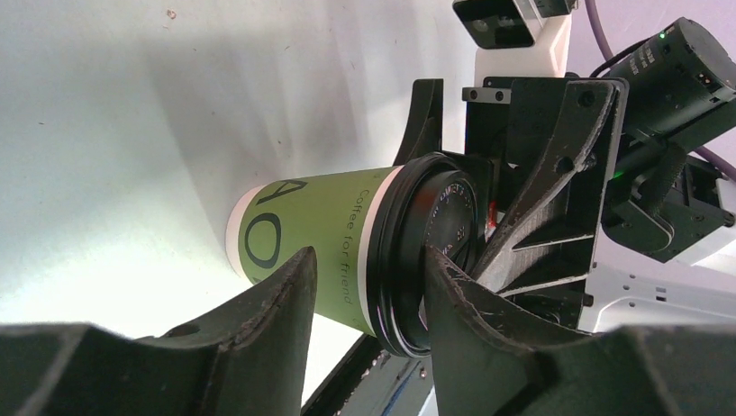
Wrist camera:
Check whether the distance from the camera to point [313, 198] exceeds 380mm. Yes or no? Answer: No
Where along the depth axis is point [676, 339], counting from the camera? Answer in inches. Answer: ~1.3in
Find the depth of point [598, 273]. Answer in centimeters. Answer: ~40.8cm
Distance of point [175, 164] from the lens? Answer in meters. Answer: ~0.183m
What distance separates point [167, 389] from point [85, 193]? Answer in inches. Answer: ~5.5in
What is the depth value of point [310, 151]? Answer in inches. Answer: ~10.3in
